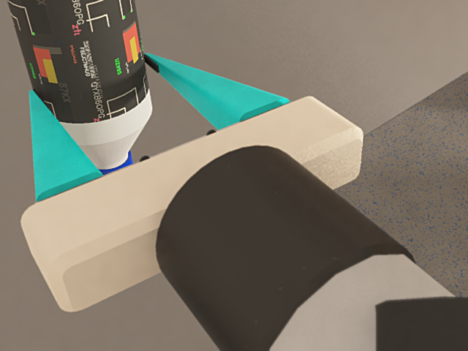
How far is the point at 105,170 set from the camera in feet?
1.287

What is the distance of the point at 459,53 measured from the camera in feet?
5.550

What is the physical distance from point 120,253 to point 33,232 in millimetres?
35

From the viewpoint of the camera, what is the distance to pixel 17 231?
1685mm

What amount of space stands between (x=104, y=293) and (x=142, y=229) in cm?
3.0

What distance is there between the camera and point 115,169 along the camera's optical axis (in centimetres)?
39.3

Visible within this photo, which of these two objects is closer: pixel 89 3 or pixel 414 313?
pixel 414 313

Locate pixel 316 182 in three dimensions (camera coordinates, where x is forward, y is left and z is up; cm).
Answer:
(22.5, -3.0, -0.3)

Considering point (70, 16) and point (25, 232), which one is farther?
point (70, 16)

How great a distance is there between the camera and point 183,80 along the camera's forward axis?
0.338 metres

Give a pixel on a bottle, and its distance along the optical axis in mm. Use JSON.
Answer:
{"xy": [88, 72], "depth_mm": 329}

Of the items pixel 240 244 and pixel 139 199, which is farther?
pixel 139 199

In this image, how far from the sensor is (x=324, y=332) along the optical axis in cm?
17.4

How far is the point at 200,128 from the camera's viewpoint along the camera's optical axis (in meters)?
1.721

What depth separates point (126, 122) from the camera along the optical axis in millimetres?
358

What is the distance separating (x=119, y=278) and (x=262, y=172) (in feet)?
0.232

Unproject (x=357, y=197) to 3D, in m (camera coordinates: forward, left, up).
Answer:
(0.636, -0.127, -0.023)

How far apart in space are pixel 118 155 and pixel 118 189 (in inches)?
5.37
